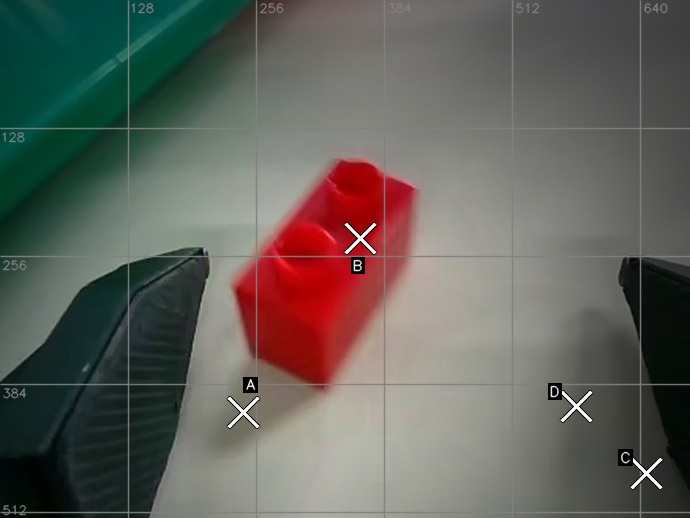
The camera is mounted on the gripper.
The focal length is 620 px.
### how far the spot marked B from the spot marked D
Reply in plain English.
Around 0.047 m.

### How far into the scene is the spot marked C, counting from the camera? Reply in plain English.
That's 0.096 m.

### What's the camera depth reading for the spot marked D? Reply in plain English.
Its depth is about 0.105 m.

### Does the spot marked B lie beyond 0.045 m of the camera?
Yes

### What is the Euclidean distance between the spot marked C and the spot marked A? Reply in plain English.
Around 0.067 m.

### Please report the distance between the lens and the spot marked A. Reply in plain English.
About 0.109 m from the camera.

